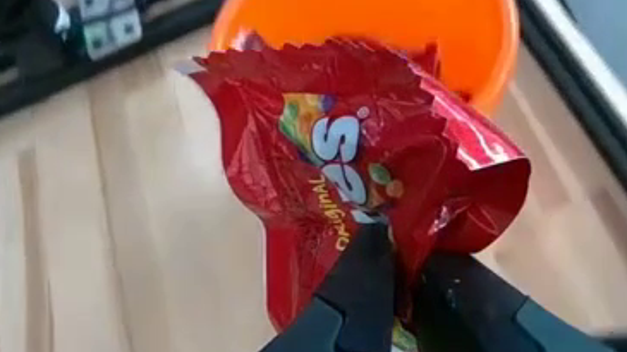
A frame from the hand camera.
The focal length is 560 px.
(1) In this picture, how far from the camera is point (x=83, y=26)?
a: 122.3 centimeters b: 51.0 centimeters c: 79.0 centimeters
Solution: b
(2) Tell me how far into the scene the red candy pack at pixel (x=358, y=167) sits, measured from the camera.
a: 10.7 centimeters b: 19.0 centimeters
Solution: a
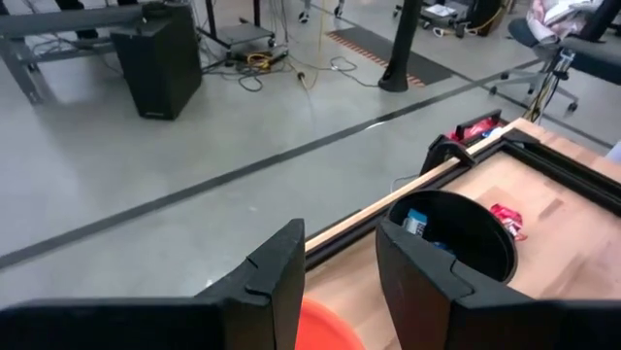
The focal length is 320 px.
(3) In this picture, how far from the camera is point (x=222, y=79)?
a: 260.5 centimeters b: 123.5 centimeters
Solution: a
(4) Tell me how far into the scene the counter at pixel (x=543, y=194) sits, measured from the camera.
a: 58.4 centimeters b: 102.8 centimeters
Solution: a
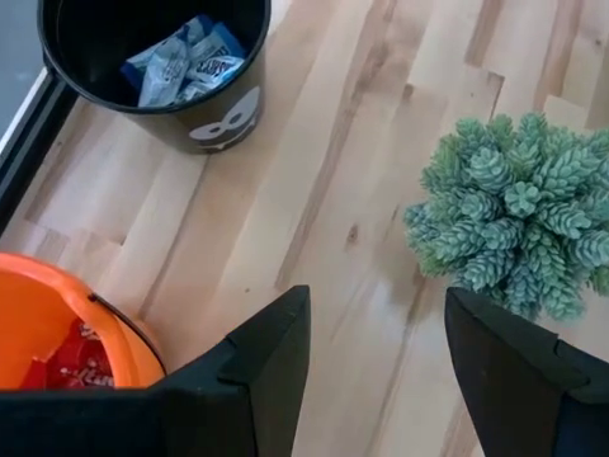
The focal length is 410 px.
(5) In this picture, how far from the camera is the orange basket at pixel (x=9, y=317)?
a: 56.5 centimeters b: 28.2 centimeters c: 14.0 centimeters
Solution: b
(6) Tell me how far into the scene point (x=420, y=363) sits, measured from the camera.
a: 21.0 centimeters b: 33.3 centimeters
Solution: b
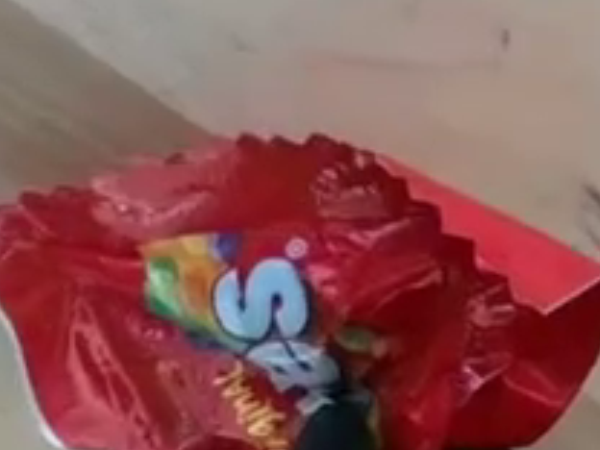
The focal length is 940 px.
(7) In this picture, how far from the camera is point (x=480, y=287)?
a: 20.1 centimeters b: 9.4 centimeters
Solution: b
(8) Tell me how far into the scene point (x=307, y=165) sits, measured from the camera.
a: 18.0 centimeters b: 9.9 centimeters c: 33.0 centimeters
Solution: b
